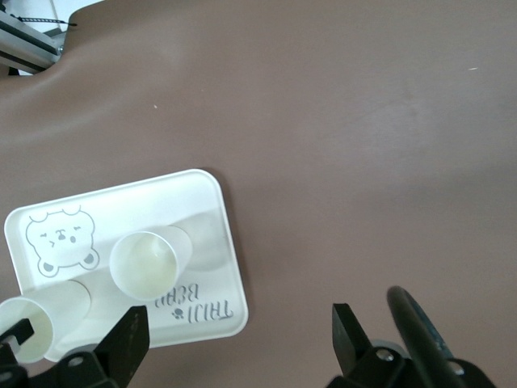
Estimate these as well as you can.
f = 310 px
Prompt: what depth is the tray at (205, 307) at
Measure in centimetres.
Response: 41.4 cm

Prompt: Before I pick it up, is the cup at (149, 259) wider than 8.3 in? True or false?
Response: False

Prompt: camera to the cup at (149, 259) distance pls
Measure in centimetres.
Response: 40.7 cm

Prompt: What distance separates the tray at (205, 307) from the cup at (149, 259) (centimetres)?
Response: 9.7 cm

